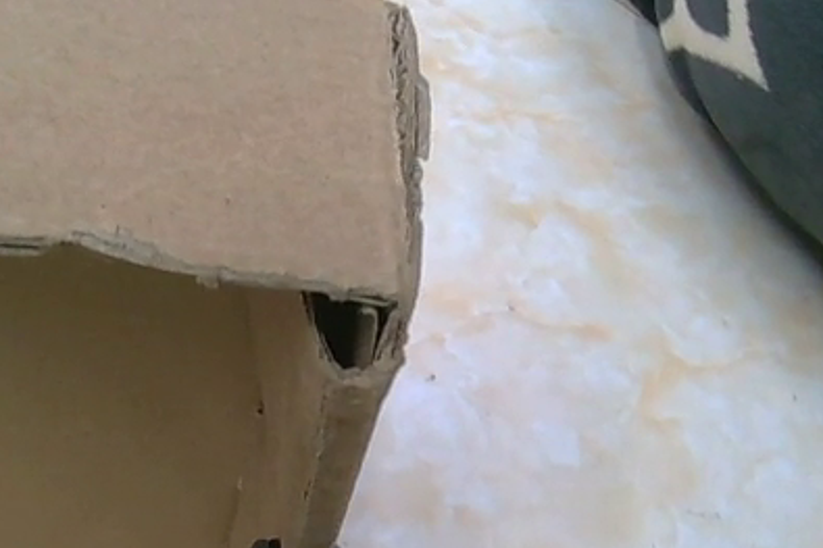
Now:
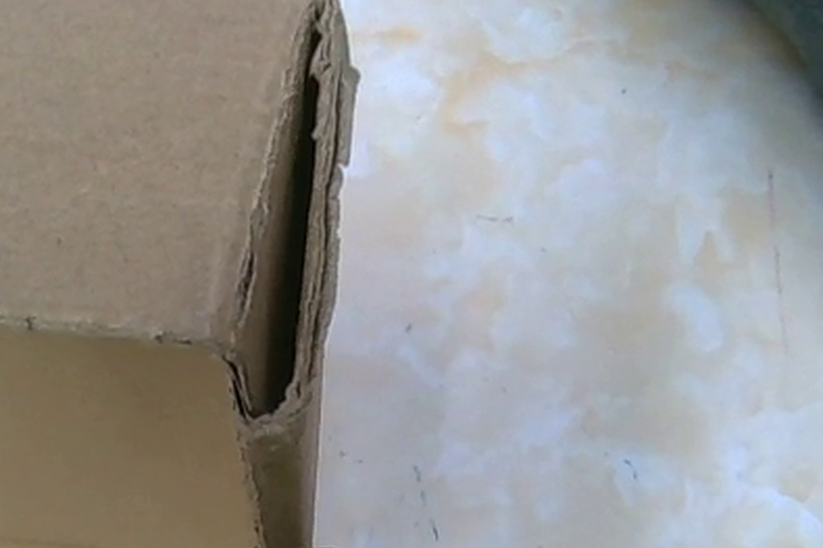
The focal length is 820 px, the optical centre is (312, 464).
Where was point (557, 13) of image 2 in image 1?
[726, 323]
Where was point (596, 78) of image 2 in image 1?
[770, 385]
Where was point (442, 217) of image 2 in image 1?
[656, 511]
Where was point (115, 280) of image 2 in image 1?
moved
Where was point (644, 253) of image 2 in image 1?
out of view
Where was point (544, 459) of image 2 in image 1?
out of view
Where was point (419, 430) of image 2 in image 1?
out of view
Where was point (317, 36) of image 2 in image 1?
moved
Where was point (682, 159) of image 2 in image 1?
out of view
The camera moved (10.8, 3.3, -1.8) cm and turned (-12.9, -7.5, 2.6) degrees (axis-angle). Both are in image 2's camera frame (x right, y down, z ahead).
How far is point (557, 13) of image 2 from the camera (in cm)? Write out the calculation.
Match in image 1: (726, 323)
Lens distortion: small
Corrected for the turn = (726, 323) rotated by (12.9, 7.5, -2.6) degrees = (897, 75)
Disparity in x = 897 - 557 = 340 px
Pixels from centre = 897 - 312 = 585 px
Depth = (focal length * move right - pixels from centre * move ahead) / disparity = (820 * 10.8 - 585 * (-1.8)) / 340 = (8856 - (-1053)) / 340 = 9909 / 340 = 29.1 cm
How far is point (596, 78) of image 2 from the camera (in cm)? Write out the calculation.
Match in image 1: (770, 385)
Lens distortion: small
Corrected for the turn = (770, 385) rotated by (12.9, 7.5, -2.6) degrees = (945, 147)
Disparity in x = 945 - 596 = 349 px
Pixels from centre = 945 - 312 = 633 px
Depth = (focal length * move right - pixels from centre * move ahead) / disparity = (820 * 10.8 - 633 * (-1.8)) / 349 = (8856 - (-1139.4)) / 349 = 9995.4 / 349 = 28.6 cm
